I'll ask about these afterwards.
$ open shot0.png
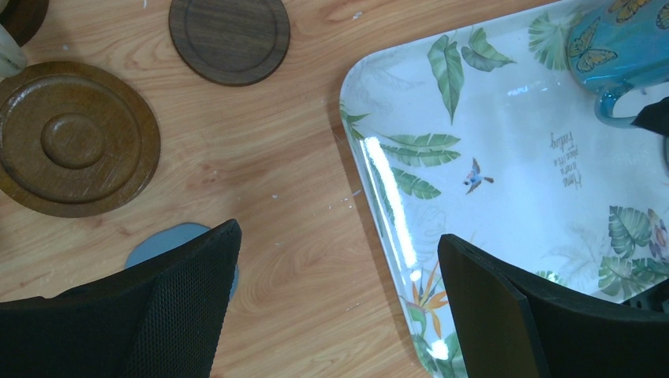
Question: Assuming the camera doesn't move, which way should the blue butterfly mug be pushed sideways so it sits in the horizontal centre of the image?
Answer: left

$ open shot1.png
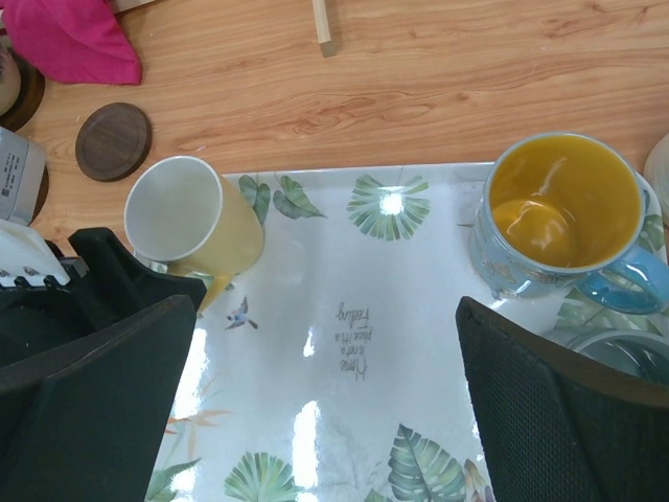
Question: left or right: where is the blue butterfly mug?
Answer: right

